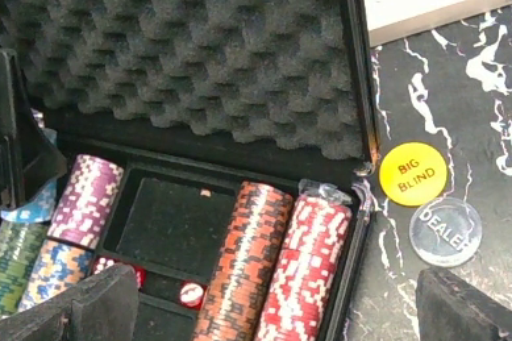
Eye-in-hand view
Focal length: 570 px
(1) What is the distance between the camera and the yellow big-blind button @ 411,169 (cm)?
Solution: 42.0 cm
(2) Any idea how wide the yellow big-blind button @ 411,169 is (cm)?
Solution: 5.0 cm
